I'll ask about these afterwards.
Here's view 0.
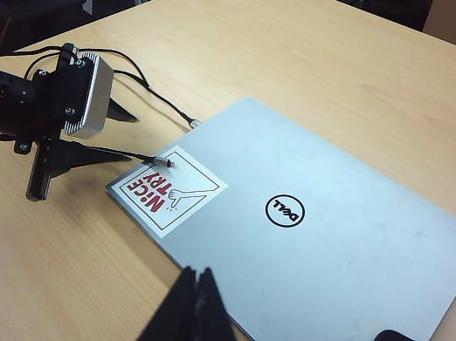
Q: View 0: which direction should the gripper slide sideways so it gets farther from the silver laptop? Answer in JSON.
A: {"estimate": "left"}
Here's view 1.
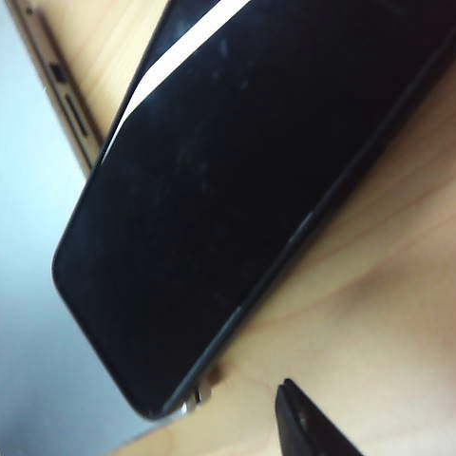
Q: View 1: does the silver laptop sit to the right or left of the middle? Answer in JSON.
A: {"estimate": "left"}
